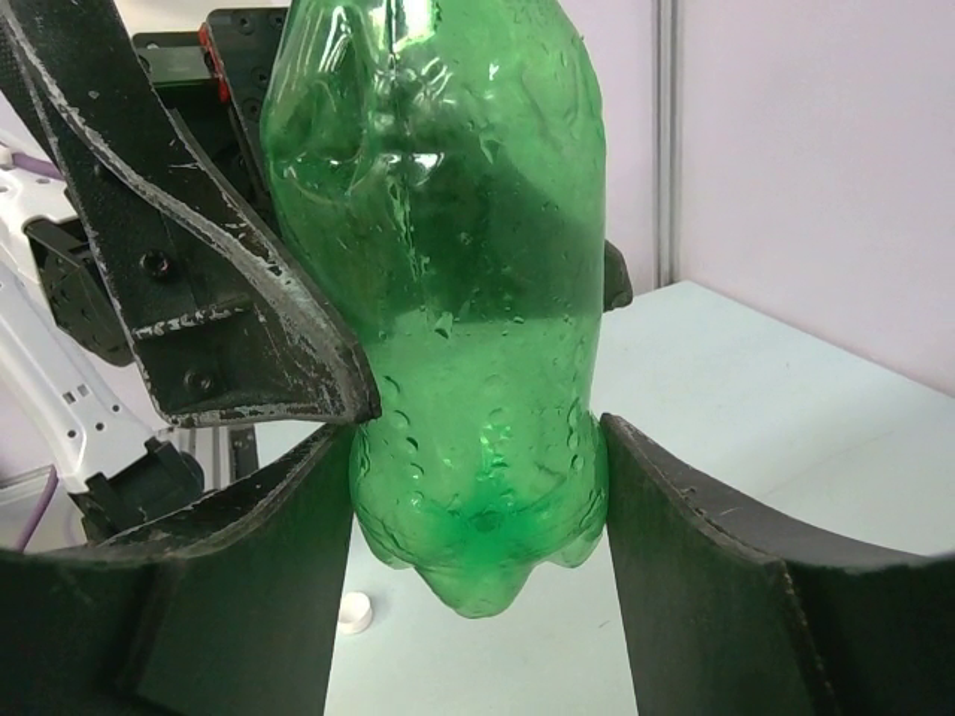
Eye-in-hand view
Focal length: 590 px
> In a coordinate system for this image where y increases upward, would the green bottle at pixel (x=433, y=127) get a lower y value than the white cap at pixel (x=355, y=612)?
no
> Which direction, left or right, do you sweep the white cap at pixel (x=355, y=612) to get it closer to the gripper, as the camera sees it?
right
